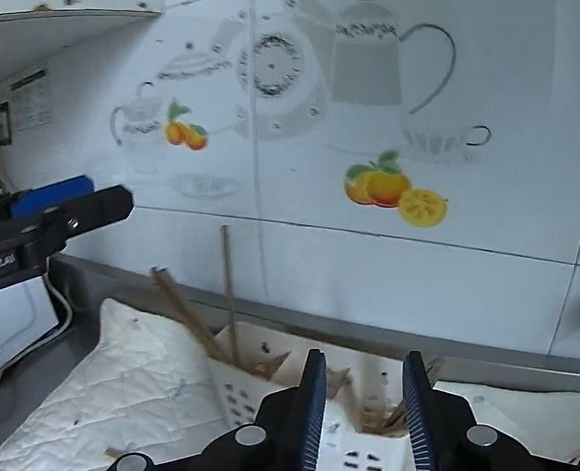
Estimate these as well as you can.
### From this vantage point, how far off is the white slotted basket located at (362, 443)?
29.8 centimeters

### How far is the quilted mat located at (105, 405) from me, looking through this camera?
46.3 centimeters

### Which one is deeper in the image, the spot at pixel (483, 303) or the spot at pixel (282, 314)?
The spot at pixel (282, 314)

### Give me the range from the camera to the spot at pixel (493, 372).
34.7 centimeters

